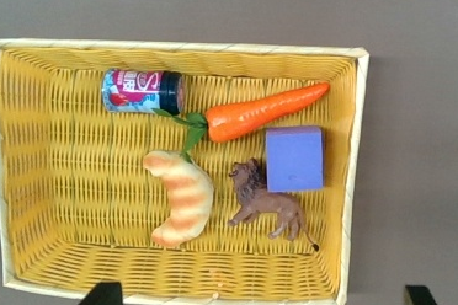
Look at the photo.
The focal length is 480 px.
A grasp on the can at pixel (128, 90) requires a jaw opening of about 4 cm.
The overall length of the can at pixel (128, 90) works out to 8 cm.
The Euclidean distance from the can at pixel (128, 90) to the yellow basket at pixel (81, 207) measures 18 cm.
